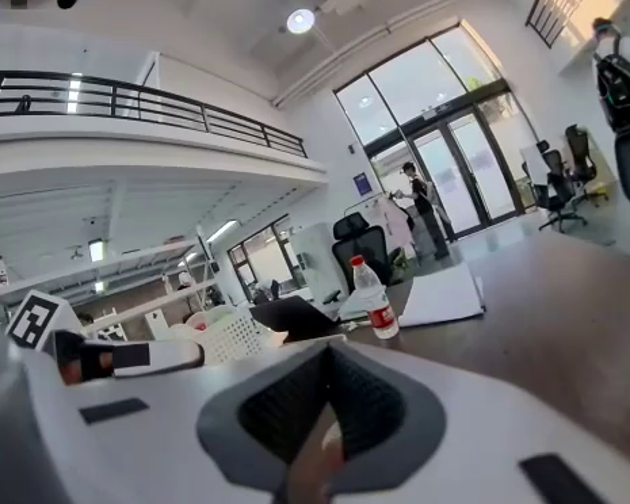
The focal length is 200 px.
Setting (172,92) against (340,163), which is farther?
(340,163)

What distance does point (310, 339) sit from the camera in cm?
67.5

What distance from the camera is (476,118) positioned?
2798 mm

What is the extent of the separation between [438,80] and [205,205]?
5.23 m

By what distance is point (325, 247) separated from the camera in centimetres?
425.0

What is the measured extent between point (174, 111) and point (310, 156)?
2.94 meters

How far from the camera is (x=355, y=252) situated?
1747 millimetres

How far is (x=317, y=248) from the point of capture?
4.32 meters

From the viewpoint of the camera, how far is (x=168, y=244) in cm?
162.4

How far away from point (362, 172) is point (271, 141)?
75.40 inches

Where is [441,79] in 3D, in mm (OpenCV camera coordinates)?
(2504, -3495, 2867)

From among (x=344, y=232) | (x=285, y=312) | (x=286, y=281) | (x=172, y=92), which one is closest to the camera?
(x=285, y=312)

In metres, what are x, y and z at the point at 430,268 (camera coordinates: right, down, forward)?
(1.785, 0.282, 2.890)

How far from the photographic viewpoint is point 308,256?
4.47 meters

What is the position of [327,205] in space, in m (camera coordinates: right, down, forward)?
(0.267, -1.042, 4.458)

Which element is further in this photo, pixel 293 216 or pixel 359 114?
pixel 293 216

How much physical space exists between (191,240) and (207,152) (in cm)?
105.6

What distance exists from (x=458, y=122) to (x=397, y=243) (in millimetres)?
2790

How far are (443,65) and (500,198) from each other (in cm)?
298.8

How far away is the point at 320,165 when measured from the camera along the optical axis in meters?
4.09

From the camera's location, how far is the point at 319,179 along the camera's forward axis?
13.311 ft

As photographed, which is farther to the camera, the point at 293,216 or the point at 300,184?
the point at 293,216

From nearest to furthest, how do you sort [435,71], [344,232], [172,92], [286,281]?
[344,232], [172,92], [435,71], [286,281]
